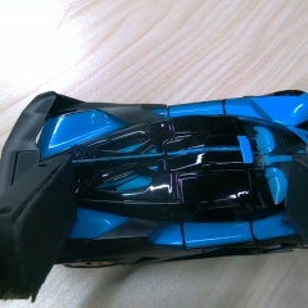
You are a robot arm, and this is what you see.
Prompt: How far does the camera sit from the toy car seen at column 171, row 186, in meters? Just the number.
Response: 0.089

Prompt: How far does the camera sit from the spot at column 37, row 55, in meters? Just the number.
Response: 0.177

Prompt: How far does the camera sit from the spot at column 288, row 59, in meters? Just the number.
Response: 0.173

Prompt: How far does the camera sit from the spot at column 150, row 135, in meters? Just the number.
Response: 0.096

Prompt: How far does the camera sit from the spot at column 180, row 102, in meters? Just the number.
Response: 0.158

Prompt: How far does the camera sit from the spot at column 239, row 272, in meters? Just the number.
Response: 0.116

